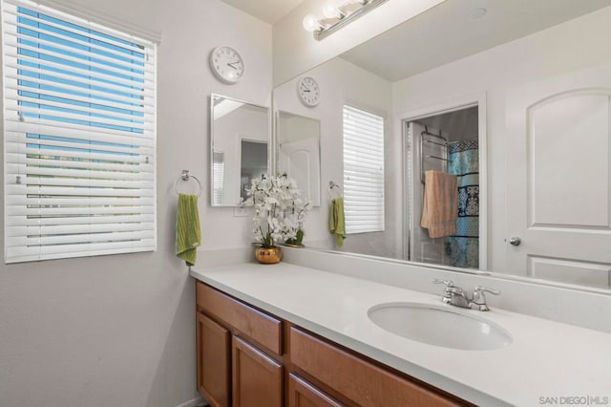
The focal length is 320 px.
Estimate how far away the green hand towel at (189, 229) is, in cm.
172.4
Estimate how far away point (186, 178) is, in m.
1.816
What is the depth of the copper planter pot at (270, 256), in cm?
198.3
